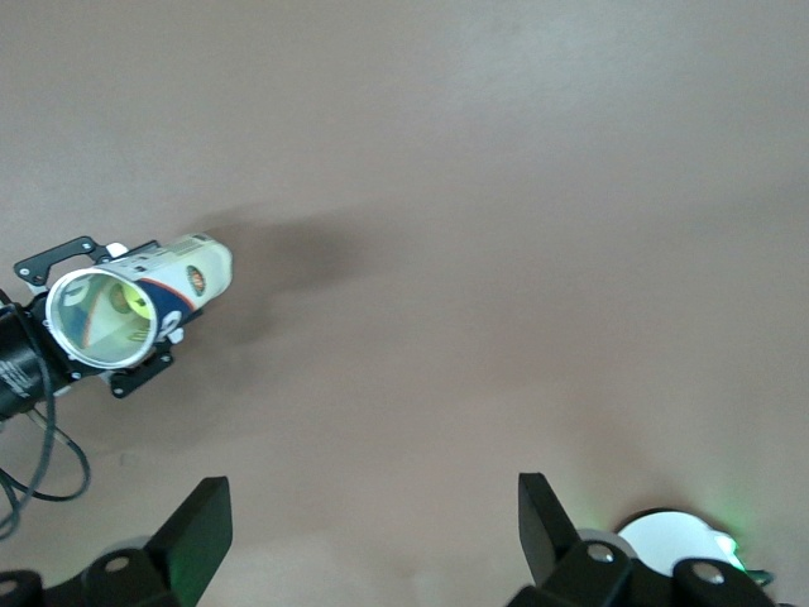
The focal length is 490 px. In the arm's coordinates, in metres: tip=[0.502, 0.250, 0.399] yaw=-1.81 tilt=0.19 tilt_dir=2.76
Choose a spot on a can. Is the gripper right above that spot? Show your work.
Can: at (133, 309)
Spot straight below the gripper: (403, 249)
Gap right in the picture ~ -0.206 m
Gap up in the picture ~ -0.008 m
Picture right, in the arm's axes = (cos(yaw), sin(yaw)) = (cos(-1.81), sin(-1.81)) = (-0.237, -0.972)
Picture up, in the arm's axes = (-sin(yaw), cos(yaw)) = (0.972, -0.237)
Move = gap right * picture right + gap up * picture up = -0.206 * (-0.237, -0.972) + (-0.008) * (0.972, -0.237) = (0.041, 0.202) m
New position = tip + move = (0.502, 0.250) + (0.041, 0.202) = (0.543, 0.452) m
Distance to move = sqrt(0.041**2 + 0.202**2) = 0.206 m
Lined up (within 0.02 m)? 0.206 >= 0.02, so no
